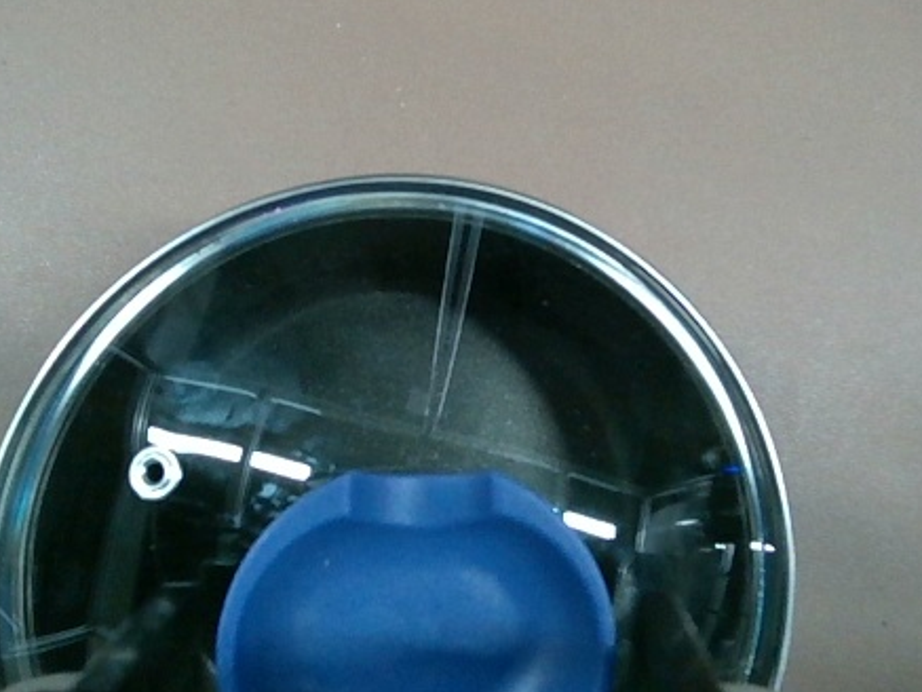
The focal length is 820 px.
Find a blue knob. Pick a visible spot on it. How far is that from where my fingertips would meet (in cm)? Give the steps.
Where the fingertips would meet: pixel (417, 645), depth ≈ 16.4 cm
Blue knob: pixel (414, 646), depth ≈ 12.9 cm
Ahead = object depth - fingertip depth = 12.9 - 16.4 = -3.5 cm
Right of the fingertips ≈ 0.2 cm
Down from the fingertips ≈ -1.3 cm
Total distance = sqrt(ahead^2 + right^2 + down^2) = sqrt((-3.5)^2 + 0.2^2 + (-1.3)^2) = 3.7 cm
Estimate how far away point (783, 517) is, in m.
0.18
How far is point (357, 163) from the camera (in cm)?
26.4
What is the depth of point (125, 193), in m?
0.26
